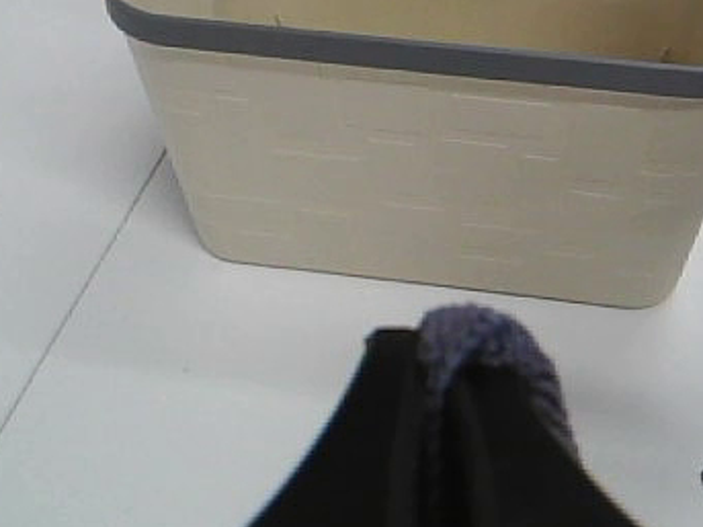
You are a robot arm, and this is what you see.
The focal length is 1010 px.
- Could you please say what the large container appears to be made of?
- It appears to be made of moulded plastic.
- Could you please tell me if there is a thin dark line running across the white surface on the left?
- Yes, there is.
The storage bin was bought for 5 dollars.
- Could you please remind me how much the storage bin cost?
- The storage bin cost 5 dollars.
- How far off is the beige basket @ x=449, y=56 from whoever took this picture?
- The depth of the beige basket @ x=449, y=56 is 49.3 centimetres.
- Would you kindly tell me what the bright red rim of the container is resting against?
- The rim of the container is actually dark grey, not bright red.
